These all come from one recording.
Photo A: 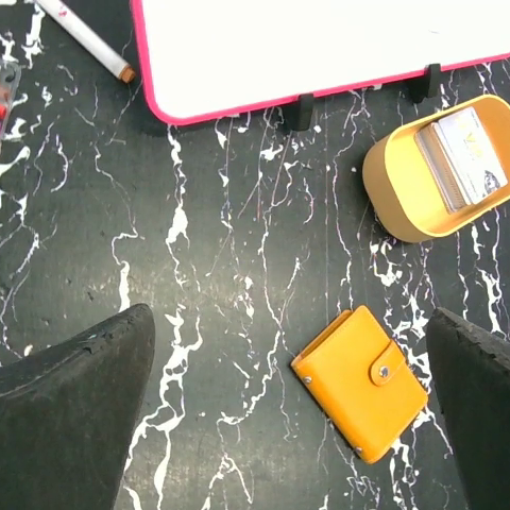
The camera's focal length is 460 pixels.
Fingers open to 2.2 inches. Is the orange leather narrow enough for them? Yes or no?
No
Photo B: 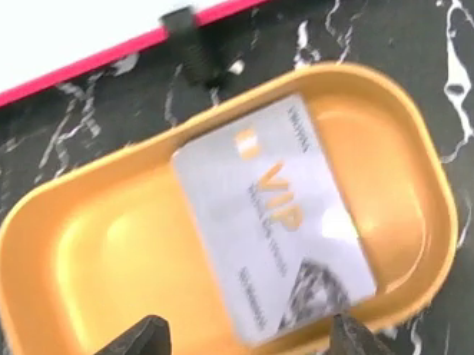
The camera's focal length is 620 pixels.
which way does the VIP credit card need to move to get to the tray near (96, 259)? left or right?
left
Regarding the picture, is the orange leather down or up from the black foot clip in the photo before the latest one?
down
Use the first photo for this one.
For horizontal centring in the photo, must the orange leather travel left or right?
left
